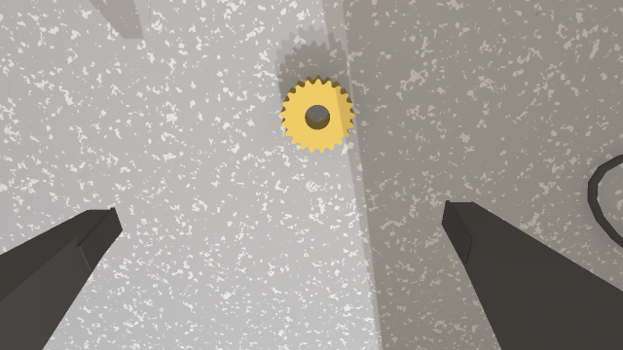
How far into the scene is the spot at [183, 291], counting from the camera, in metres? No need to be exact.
Around 0.16 m.
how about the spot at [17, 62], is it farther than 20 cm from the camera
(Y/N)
N
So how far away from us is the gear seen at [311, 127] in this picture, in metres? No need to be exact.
It's roughly 0.12 m from the lens.
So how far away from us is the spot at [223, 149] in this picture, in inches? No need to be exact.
5 in, roughly.
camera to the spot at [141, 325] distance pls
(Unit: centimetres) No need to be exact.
Estimated at 17 cm.
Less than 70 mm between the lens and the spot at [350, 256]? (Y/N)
N
